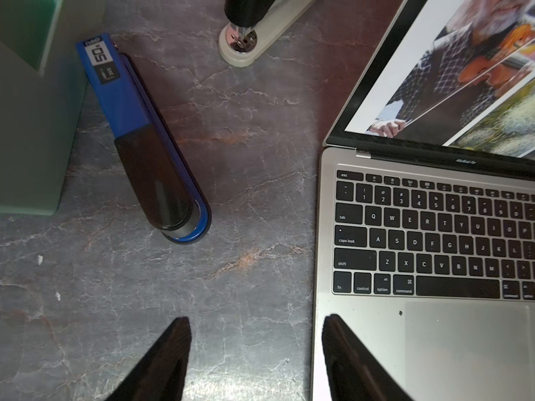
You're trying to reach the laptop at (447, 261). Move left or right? Right
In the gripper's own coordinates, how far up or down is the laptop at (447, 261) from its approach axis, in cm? Down by 5.8 centimetres
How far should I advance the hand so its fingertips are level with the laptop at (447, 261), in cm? 10.3 centimetres
